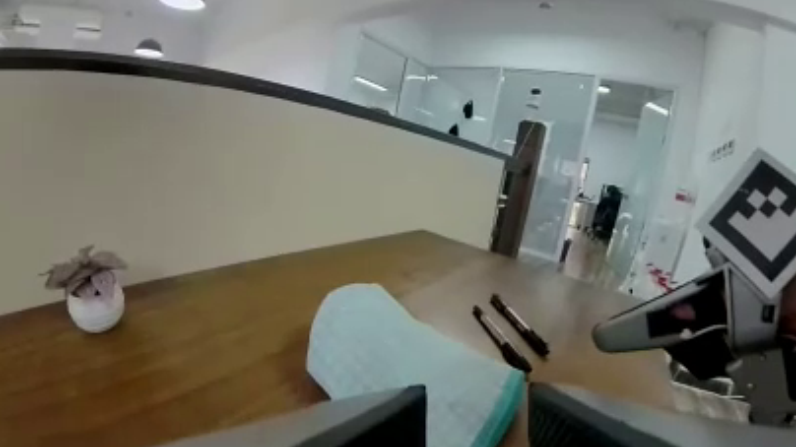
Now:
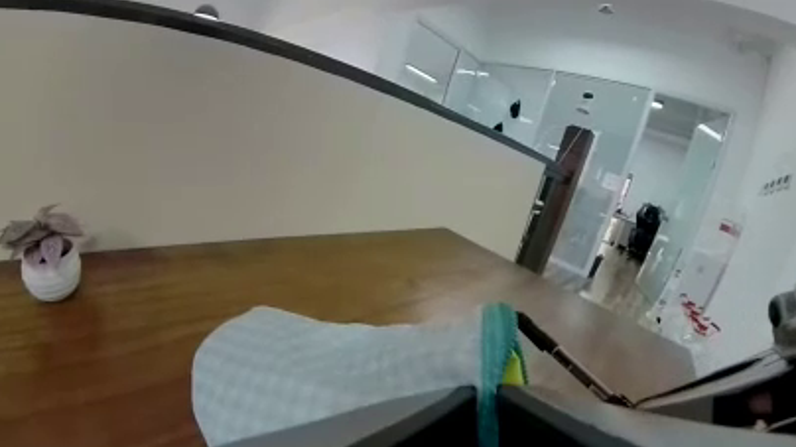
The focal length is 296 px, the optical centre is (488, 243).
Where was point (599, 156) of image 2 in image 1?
[554, 146]
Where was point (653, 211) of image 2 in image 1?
[613, 191]
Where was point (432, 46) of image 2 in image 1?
[380, 57]
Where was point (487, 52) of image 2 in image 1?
[435, 57]
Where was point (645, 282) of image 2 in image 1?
[615, 258]
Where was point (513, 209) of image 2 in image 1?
[479, 206]
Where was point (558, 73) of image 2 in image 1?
[506, 70]
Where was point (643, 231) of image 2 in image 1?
[609, 210]
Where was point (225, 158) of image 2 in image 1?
[231, 190]
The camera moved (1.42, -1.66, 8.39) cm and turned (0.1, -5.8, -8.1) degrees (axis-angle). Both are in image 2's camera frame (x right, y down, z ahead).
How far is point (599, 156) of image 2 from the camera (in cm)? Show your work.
In image 1: (554, 146)
Lens distortion: small
Without the rotation = (554, 146) rotated by (-0.1, 5.8, 8.1) degrees = (600, 156)
Shift in x = 600 - 599 = 1 px, too small to triangulate
Depth by eye ≈ 330.9 cm
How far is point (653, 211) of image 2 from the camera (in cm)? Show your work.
In image 1: (613, 191)
Lens distortion: too large to triangulate
Depth by eye ≈ 353.0 cm
